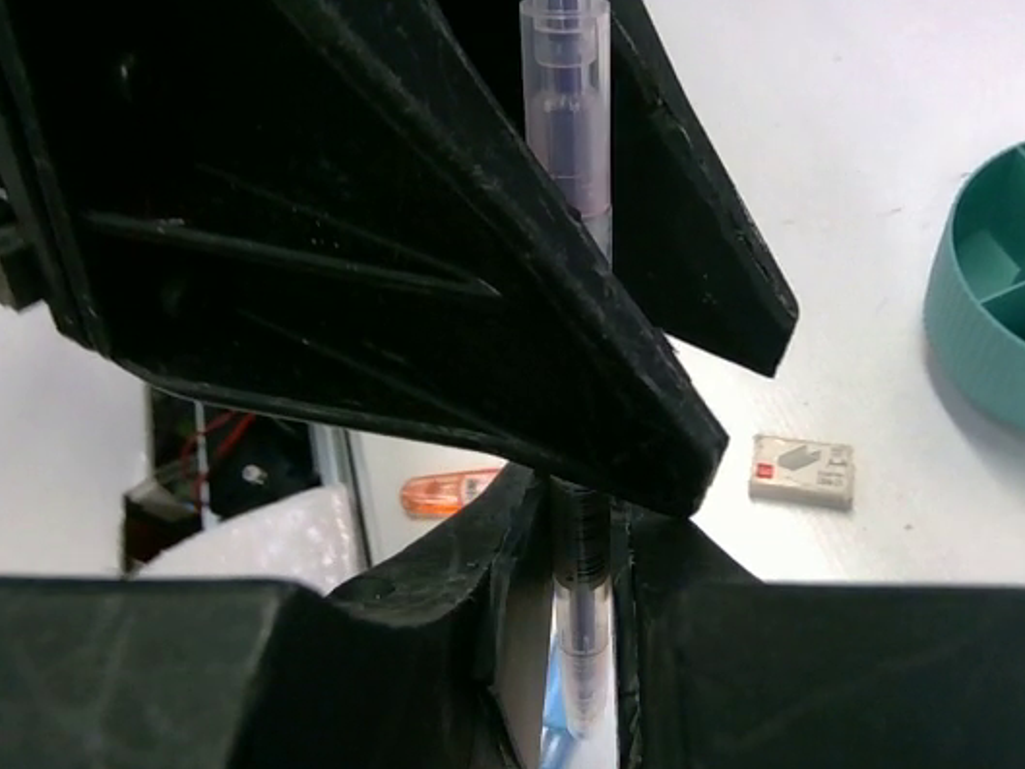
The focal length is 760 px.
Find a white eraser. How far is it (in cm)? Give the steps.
Location: (793, 469)
Edge pixels: (751, 466), (853, 478)
Size in pixels = sqrt((853 - 751)^2 + (478 - 466)^2) = 103 px
True size: about 5.4 cm
Distance = focal length * true size / size in pixels = 760 * 5.4 / 103 = 39.8 cm
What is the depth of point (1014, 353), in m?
0.35
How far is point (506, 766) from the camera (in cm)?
8.5
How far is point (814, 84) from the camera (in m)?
0.57
